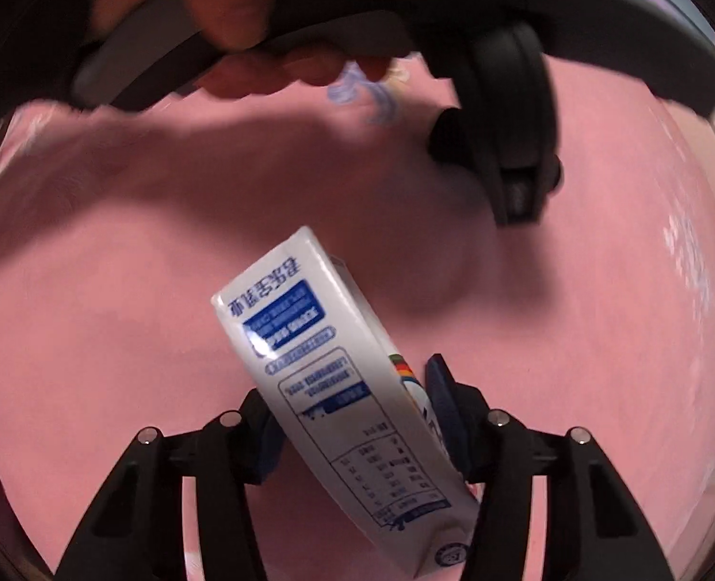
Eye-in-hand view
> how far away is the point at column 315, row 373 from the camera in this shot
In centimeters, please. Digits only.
7.2
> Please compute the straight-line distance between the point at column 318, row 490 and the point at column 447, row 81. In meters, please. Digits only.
0.250
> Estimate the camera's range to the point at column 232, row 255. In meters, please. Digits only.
0.116
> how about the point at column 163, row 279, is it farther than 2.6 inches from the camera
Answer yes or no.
yes
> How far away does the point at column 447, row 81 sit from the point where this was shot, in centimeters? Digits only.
16.1
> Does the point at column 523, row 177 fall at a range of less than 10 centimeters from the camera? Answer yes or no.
yes
